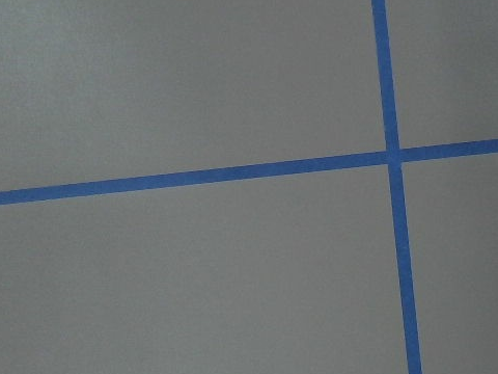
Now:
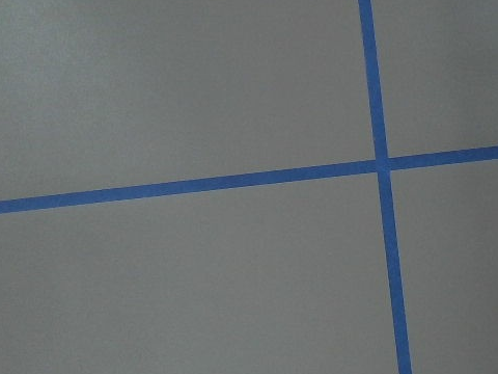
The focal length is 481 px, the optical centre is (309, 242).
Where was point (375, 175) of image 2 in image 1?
[385, 166]
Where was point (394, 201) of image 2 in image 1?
[405, 194]
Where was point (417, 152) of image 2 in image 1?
[429, 143]
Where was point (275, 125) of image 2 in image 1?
[281, 114]
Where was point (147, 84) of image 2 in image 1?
[147, 70]
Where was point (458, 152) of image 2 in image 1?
[472, 143]
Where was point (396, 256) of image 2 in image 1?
[407, 251]
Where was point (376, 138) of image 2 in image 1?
[386, 129]
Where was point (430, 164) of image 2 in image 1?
[442, 156]
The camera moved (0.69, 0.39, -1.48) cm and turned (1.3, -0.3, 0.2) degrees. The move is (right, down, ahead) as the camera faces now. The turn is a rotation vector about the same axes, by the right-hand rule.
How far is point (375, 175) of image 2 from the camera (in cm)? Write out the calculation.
Match in image 1: (385, 166)
Lens distortion: small
With the camera's turn undone = (385, 166) rotated by (-1.3, 0.3, -0.2) degrees = (387, 177)
Parallax in x = 387 − 375 = 12 px
Pixels from centre = 387 − 309 = 78 px
Depth = (focal length × move right − pixels from centre × move ahead) / parallax = (481 × 0.69 − 78 × (-1.48)) / 12 = (331.89 − (-115.44)) / 12 = 447.33 / 12 = 37.3 cm
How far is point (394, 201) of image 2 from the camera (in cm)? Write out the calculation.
Match in image 1: (405, 194)
Lens distortion: small
With the camera's turn undone = (405, 194) rotated by (-1.3, 0.3, -0.2) degrees = (407, 205)
Parallax in x = 407 − 394 = 13 px
Pixels from centre = 407 − 309 = 98 px
Depth = (focal length × move right − pixels from centre × move ahead) / parallax = (481 × 0.69 − 98 × (-1.48)) / 13 = (331.89 − (-145.04)) / 13 = 476.93 / 13 = 36.7 cm
